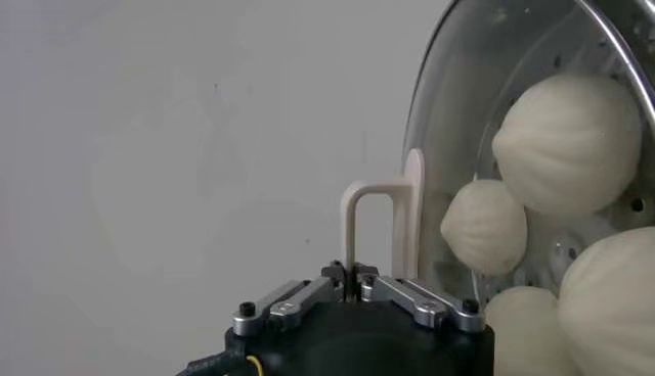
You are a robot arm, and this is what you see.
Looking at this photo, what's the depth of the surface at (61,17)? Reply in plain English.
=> The surface at (61,17) lies at roughly 46 cm from the camera.
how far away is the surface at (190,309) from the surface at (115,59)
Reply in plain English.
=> The segment joining the surface at (115,59) and the surface at (190,309) has a length of 38 cm.
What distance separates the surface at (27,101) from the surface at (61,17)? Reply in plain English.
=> The actual distance between the surface at (27,101) and the surface at (61,17) is close to 13 cm.
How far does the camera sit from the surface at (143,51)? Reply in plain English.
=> The distance between the lens and the surface at (143,51) is 47 cm.
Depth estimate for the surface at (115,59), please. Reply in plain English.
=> In camera coordinates, the surface at (115,59) has a depth of 47 cm.
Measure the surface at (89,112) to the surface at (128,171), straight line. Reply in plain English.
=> Between the surface at (89,112) and the surface at (128,171), the distance is 10 cm.
